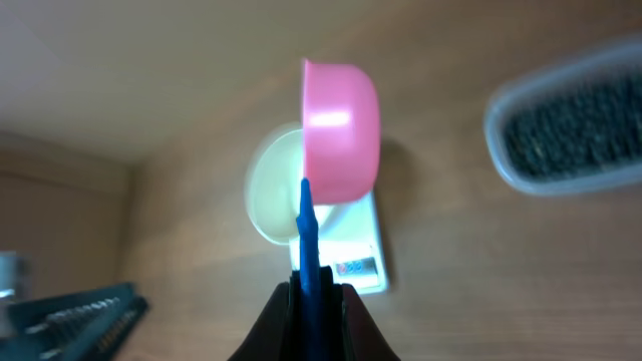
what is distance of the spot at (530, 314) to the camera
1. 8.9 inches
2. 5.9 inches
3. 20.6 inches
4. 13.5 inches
4
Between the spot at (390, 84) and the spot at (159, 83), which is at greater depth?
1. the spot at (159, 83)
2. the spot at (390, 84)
1
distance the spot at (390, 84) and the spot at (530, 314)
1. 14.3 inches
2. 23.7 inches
1
